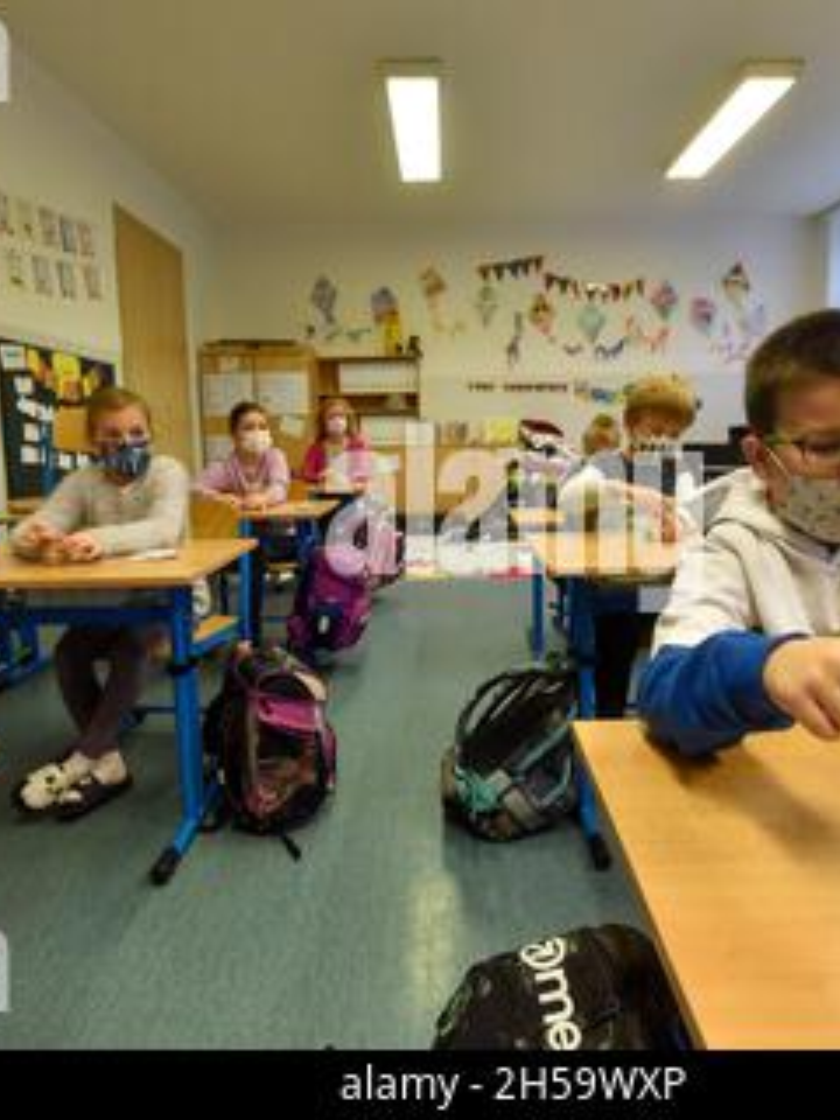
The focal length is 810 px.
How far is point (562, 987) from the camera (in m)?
0.749
